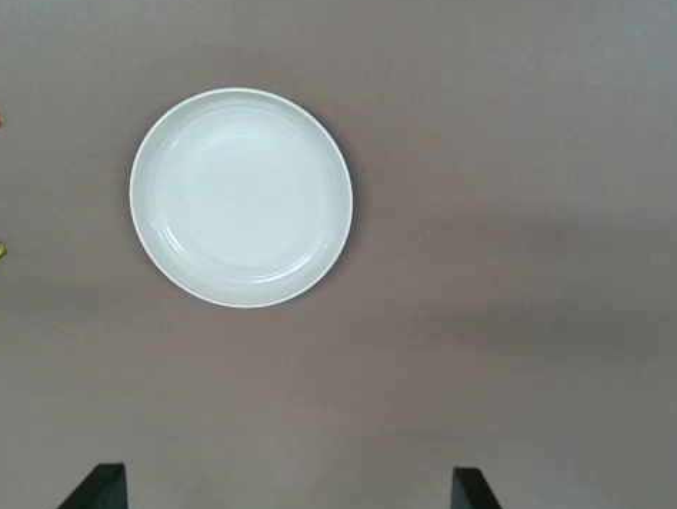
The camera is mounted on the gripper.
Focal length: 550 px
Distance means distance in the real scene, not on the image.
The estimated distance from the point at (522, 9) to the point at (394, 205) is 19.5 centimeters.
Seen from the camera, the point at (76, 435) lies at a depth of 59.4 centimeters.
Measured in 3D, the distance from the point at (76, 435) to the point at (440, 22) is 55.7 centimeters.
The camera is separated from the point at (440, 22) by 47.4 centimeters.
